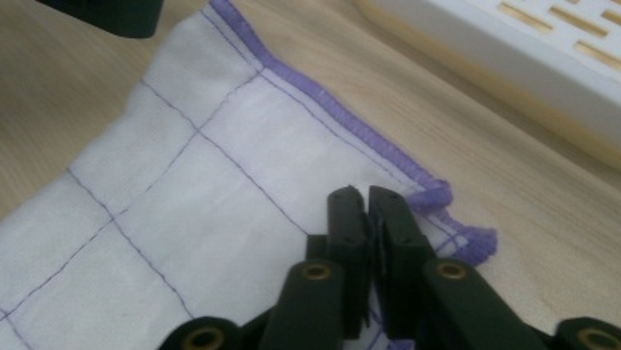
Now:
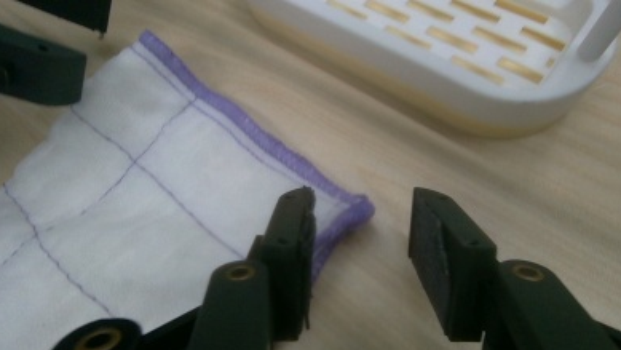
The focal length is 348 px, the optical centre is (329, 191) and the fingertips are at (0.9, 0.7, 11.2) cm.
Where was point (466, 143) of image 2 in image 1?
[613, 180]
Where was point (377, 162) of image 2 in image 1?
[505, 191]
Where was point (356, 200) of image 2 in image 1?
[478, 233]
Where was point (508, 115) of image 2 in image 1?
out of view
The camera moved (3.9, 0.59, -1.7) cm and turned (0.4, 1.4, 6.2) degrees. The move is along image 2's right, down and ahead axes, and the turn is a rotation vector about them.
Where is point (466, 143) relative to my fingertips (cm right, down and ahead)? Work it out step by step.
Match in image 1: (613, 180)
Lens distortion: small
Without the rotation = (613, 180) rotated by (-0.4, -1.4, -6.2) degrees = (596, 153)
Parallax in x = 596 - 466 = 130 px
Pixels from centre = 596 - 329 = 267 px
Depth = (focal length · move right - pixels from centre · move ahead) / parallax = (348 · 3.9 - 267 · (-1.7)) / 130 = (1357.2 - (-453.9)) / 130 = 1811.1 / 130 = 13.9 cm
Right of the camera = (x - centre x) · depth / focal length = (466 - 329) · 13.9 / 348 = 5.5 cm
Down from the camera = (y - centre y) · depth / focal length = (143 - 191) · 13.9 / 348 = -1.9 cm
From the fingertips = (right, down, depth) - fingertips = (5.5, -1.9, 13.9) - (0.9, 0.7, 11.2) = (4.6, -2.6, 2.7) cm
Would closing now pinch that exact spot? no
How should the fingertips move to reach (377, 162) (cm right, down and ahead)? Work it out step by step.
Match in image 1: (505, 191)
Lens distortion: small
Without the rotation = (505, 191) rotated by (-0.4, -1.4, -6.2) degrees = (494, 175)
Parallax in x = 494 - 377 = 117 px
Pixels from centre = 494 - 329 = 165 px
Depth = (focal length · move right - pixels from centre · move ahead) / parallax = (348 · 3.9 - 165 · (-1.7)) / 117 = (1357.2 - (-280.5)) / 117 = 1637.7 / 117 = 14.0 cm
Right of the camera = (x - centre x) · depth / focal length = (377 - 329) · 14.0 / 348 = 1.9 cm
Down from the camera = (y - centre y) · depth / focal length = (162 - 191) · 14.0 / 348 = -1.2 cm
From the fingertips = (right, down, depth) - fingertips = (1.9, -1.2, 14.0) - (0.9, 0.7, 11.2) = (1.0, -1.9, 2.8) cm
Would closing now pinch that exact spot? no
